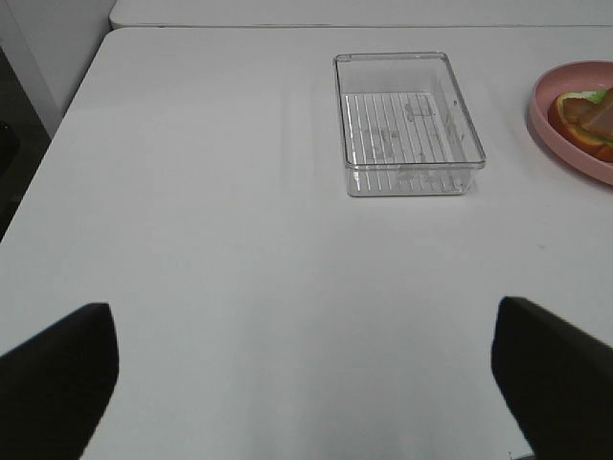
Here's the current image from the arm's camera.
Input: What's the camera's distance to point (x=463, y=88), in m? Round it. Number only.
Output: 0.60
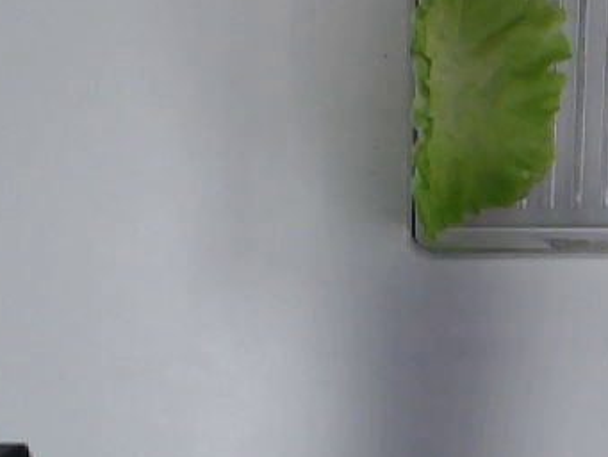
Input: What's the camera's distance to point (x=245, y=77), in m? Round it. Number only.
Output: 0.34
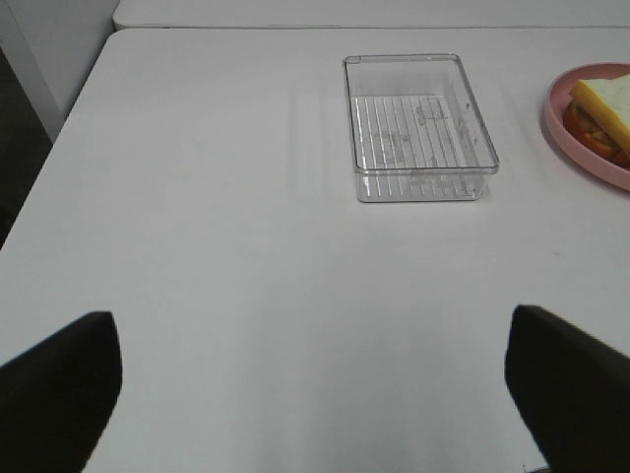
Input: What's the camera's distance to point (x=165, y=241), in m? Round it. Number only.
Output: 0.45
